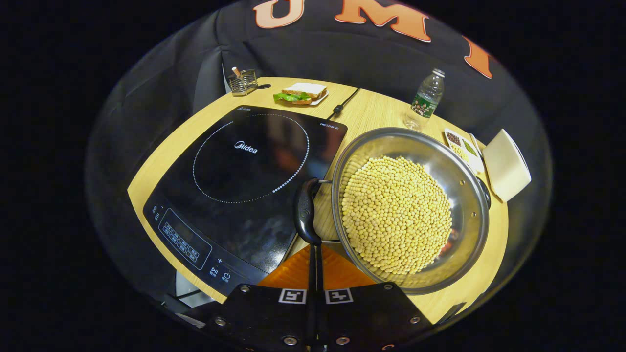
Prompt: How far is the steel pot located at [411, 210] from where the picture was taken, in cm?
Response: 20.8

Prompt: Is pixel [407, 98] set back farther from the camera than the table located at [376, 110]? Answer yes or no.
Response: Yes

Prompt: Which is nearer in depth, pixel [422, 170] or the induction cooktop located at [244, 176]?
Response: induction cooktop located at [244, 176]

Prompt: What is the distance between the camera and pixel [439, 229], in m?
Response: 0.184

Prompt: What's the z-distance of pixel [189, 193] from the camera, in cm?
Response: 17.5

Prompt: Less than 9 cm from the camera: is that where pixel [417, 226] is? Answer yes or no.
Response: No

